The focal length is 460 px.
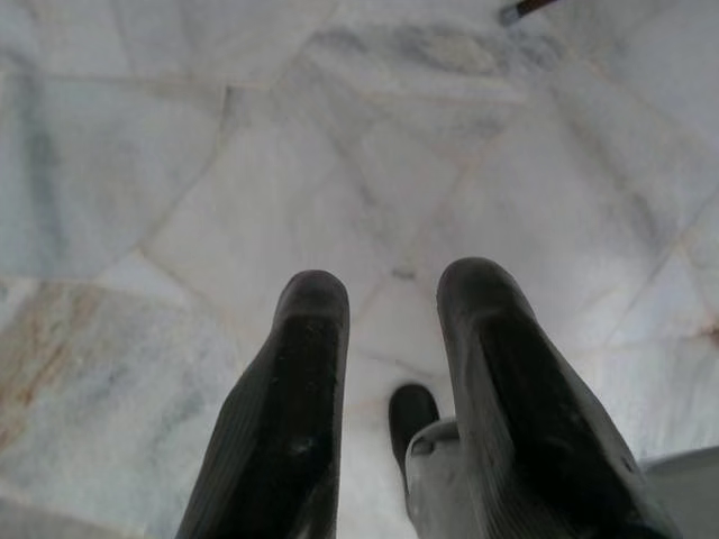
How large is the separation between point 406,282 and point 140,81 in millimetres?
509

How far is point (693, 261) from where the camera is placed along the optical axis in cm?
67.6

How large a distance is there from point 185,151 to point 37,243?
25.4 centimetres

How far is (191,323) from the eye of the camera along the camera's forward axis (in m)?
0.652

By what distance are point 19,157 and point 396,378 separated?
0.648 metres

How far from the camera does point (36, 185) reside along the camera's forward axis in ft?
2.208

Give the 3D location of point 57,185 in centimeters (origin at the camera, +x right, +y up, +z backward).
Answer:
(-45.8, 12.8, -67.3)

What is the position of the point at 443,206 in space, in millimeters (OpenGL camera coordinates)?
(114, 96, -674)

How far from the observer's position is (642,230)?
67.9 cm

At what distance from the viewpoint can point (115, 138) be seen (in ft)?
2.240

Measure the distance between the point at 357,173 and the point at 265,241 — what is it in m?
0.169

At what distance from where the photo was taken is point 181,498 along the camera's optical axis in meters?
0.627

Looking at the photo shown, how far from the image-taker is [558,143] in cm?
69.0

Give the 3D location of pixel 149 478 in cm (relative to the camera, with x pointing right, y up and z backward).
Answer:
(-30.0, -28.8, -63.0)

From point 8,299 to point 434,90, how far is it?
699 mm

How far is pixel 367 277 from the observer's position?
660 millimetres

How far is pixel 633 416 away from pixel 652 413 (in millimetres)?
28

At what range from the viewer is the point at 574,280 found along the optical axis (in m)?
0.668
